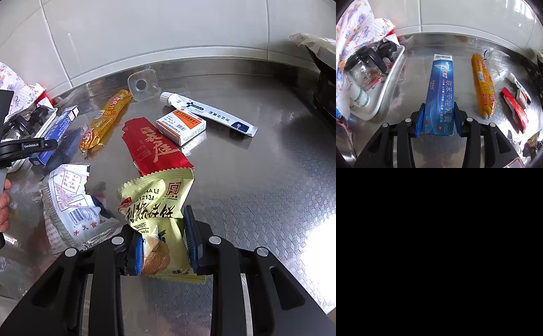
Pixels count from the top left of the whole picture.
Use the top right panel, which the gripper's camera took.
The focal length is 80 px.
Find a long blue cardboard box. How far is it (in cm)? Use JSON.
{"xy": [442, 93], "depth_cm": 11.1}
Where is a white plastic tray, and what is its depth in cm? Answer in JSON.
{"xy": [390, 80], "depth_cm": 17.1}
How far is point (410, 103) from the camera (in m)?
0.14
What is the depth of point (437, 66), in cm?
14.3
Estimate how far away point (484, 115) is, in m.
0.13
